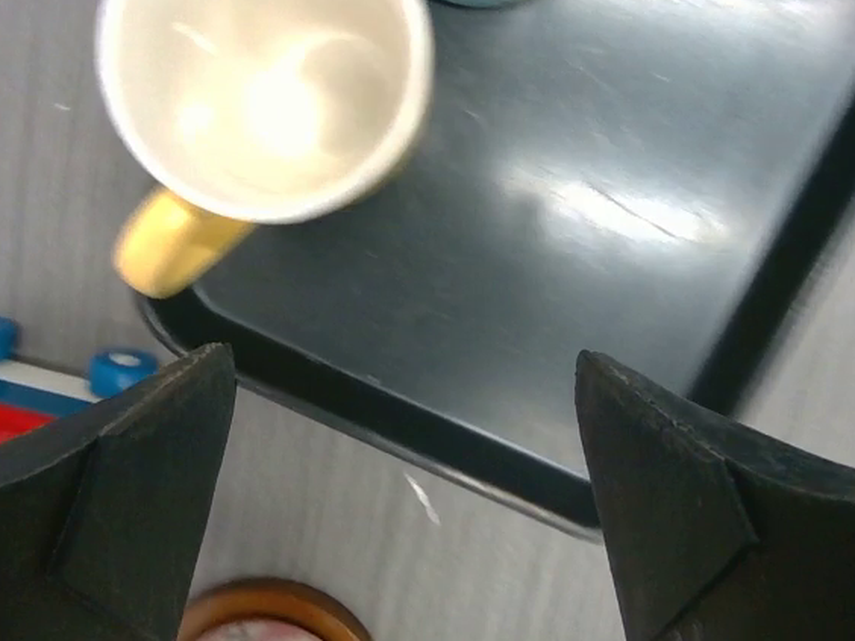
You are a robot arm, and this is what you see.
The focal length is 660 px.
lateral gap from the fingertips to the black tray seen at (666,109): Right 10.0 centimeters.
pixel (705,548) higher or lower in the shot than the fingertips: Lower.
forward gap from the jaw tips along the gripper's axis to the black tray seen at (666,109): 13.1 centimeters.
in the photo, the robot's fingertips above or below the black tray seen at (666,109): Below.
